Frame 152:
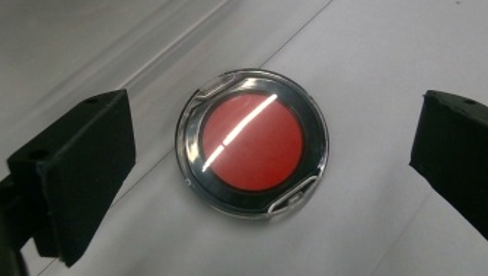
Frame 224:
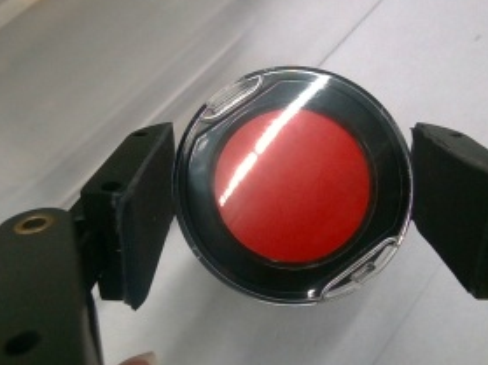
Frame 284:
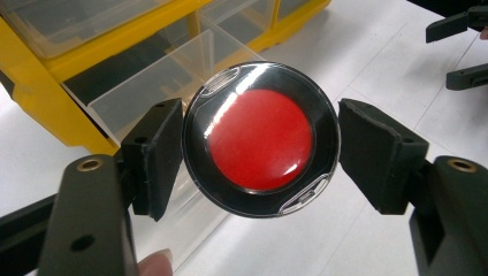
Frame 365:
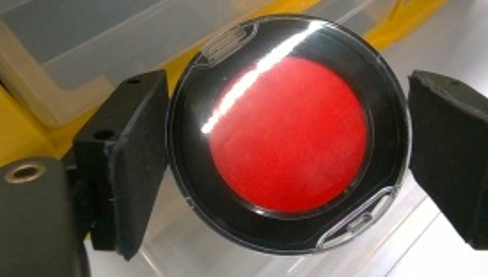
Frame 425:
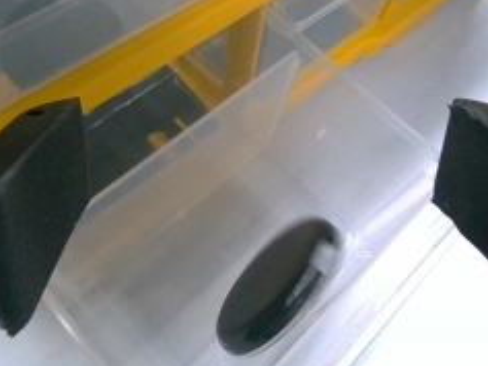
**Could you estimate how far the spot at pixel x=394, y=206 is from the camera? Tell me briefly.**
Maybe 255 millimeters.

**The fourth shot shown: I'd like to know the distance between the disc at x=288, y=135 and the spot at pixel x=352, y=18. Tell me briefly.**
~189 millimeters

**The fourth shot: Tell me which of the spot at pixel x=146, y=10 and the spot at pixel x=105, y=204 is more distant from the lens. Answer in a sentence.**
It would be the spot at pixel x=146, y=10.

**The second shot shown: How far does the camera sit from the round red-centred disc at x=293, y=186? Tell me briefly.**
90 millimeters, roughly.

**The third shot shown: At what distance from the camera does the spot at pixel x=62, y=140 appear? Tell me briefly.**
Estimated at 183 millimeters.

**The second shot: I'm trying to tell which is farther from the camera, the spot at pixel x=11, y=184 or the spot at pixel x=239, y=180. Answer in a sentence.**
My answer is the spot at pixel x=11, y=184.

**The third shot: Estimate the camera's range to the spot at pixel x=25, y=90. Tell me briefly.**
About 143 millimeters from the camera.

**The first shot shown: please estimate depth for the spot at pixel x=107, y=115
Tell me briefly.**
About 79 millimeters from the camera.

